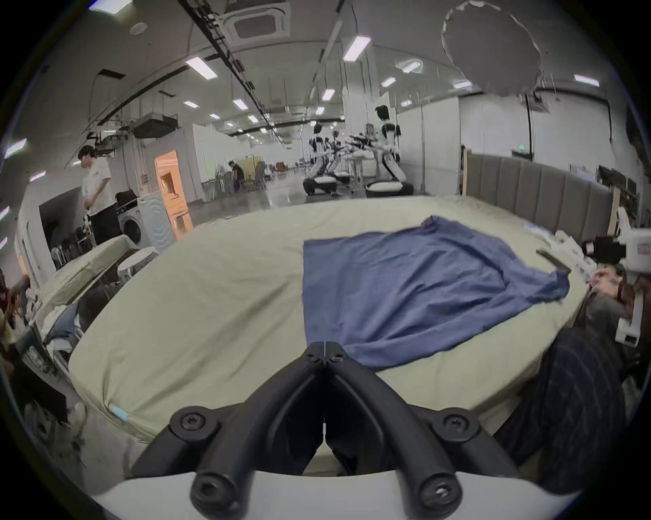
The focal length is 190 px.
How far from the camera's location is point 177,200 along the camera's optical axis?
18.879 feet

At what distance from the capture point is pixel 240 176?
6.653 meters

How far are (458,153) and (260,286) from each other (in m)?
3.234

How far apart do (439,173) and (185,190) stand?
7.892 meters

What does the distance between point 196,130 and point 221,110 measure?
69.78 inches

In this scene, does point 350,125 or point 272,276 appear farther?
point 350,125

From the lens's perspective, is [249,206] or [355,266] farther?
[249,206]

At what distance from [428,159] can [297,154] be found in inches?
215.35

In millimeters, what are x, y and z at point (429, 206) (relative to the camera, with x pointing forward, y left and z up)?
(918, -561, 294)

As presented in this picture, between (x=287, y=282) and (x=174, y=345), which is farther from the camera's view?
(x=287, y=282)

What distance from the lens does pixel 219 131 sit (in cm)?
611.4

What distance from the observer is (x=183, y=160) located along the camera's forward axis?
16.785 feet

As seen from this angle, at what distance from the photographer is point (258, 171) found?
6417 mm

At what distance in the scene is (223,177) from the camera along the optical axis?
6.223 metres

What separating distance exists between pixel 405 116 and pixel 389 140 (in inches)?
75.10

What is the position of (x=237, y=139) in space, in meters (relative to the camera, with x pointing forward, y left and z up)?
(6.467, 3.700, 5.065)

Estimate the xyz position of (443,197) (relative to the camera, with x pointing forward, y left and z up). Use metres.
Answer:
(1.151, -0.832, 0.452)

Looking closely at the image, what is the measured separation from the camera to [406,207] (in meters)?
0.920

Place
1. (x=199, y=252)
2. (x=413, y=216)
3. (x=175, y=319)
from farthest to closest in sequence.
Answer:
(x=413, y=216)
(x=199, y=252)
(x=175, y=319)

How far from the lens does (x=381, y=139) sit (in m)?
2.376

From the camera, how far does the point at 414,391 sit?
7.03 inches

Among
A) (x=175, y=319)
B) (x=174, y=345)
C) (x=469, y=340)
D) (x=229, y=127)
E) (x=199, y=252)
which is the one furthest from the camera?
(x=229, y=127)

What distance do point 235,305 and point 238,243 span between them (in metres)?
0.376
